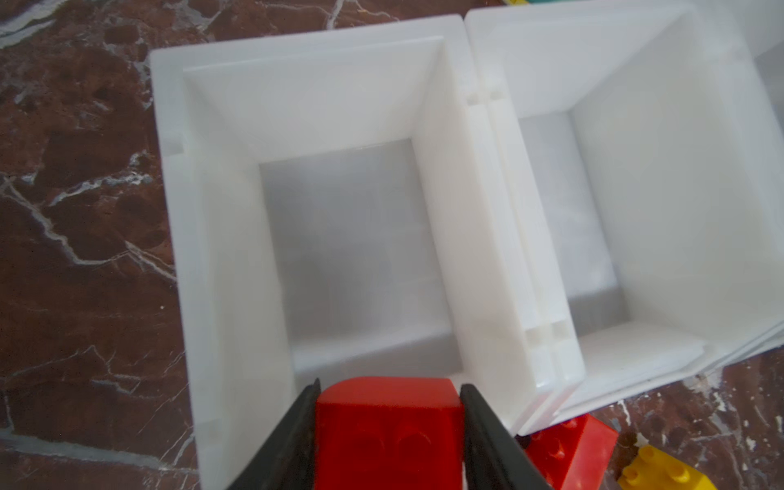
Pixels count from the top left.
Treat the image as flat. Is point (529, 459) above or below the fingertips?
Below.
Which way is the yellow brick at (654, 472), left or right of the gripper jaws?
Right.
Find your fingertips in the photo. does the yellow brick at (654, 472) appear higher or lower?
Lower.
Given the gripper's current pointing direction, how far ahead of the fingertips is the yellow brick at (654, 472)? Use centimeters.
Approximately 2.6 cm.
